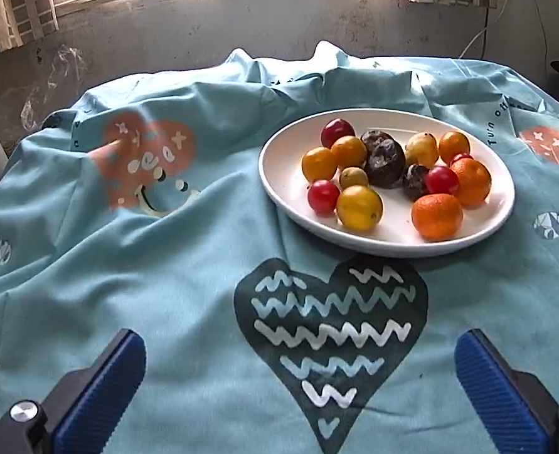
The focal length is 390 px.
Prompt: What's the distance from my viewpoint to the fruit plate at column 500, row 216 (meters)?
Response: 0.297

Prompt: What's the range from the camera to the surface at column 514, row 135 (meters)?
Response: 0.459

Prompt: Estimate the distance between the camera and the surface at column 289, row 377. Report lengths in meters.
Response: 0.240

